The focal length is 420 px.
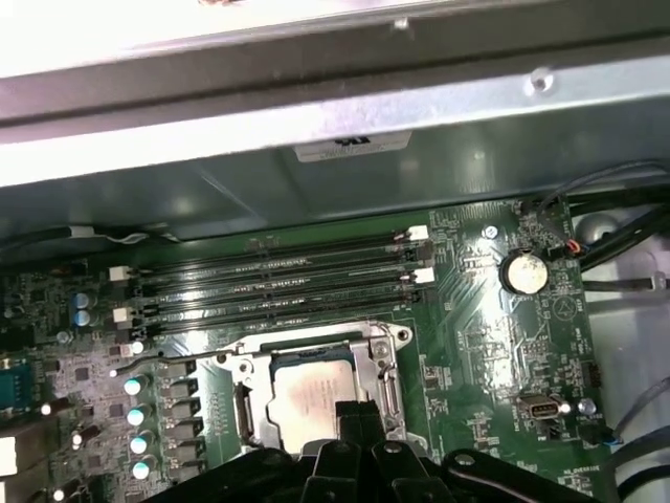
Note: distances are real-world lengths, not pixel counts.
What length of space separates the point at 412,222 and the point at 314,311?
68 mm

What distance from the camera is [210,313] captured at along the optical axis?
0.215 meters

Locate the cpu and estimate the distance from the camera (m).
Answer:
[309,393], 0.204 m

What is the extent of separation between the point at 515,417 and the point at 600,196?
130 millimetres

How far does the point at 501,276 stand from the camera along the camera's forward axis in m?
0.213

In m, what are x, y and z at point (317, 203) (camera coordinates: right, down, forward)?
(-0.006, -0.022, 0.177)

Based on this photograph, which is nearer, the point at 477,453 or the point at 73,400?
the point at 477,453

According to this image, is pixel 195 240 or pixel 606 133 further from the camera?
pixel 195 240

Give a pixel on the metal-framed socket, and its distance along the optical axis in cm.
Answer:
[384,362], 20.7 cm

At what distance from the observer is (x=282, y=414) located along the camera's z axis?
205mm

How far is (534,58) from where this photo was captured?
2.67 inches

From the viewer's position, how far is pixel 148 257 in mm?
218

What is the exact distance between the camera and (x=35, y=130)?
0.228ft

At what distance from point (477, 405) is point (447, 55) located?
18.7 cm

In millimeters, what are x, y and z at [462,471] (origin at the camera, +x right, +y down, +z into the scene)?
(33, 54, 104)

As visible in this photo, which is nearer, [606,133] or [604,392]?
[606,133]

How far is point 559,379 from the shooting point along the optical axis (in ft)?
0.690

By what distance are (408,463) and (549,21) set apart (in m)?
0.099

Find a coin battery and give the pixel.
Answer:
[522, 272]

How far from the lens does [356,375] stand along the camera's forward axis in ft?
0.674
